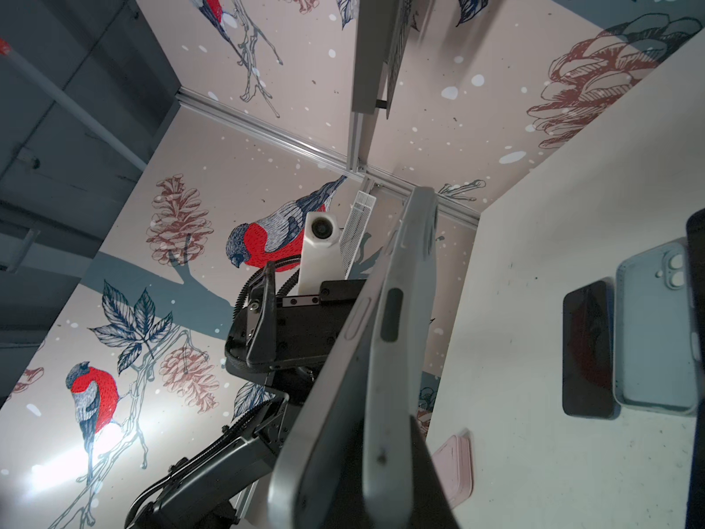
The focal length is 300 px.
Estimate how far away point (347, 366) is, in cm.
9.0
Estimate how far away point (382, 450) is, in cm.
6.9
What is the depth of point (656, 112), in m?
0.382
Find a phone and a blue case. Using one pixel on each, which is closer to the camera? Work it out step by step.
Phone: at (588, 371), depth: about 34.4 cm
Blue case: at (655, 340), depth: about 28.9 cm
Depths: 28.9 < 34.4
Closer to the camera: blue case
